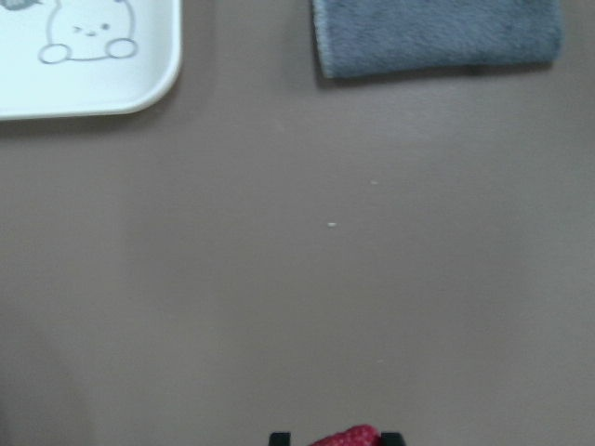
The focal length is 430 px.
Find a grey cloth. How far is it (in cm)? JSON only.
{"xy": [437, 32], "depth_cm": 21.7}
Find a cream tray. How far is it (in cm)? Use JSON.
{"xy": [85, 56], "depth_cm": 25.2}
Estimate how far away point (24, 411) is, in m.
0.24
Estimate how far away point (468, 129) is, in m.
0.23
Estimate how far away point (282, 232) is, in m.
0.23
